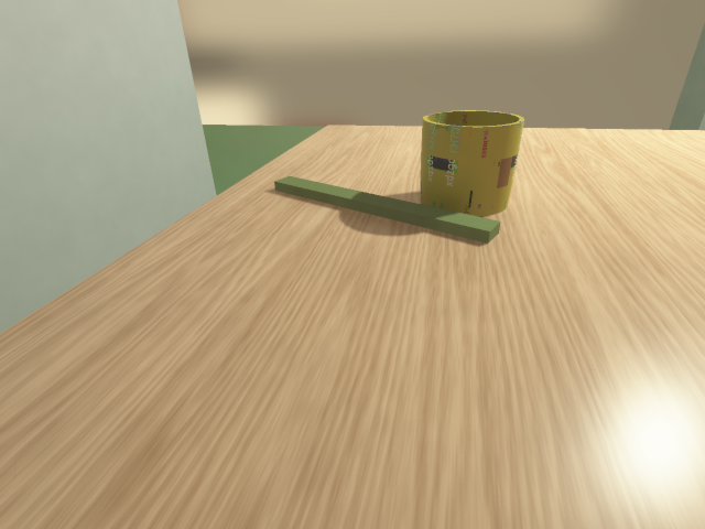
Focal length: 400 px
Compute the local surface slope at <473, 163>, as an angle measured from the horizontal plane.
89°
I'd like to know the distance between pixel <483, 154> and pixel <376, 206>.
11 centimetres
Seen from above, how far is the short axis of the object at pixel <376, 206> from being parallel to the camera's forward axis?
37°
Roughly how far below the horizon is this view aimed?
29°
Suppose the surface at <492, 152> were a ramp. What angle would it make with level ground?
90°
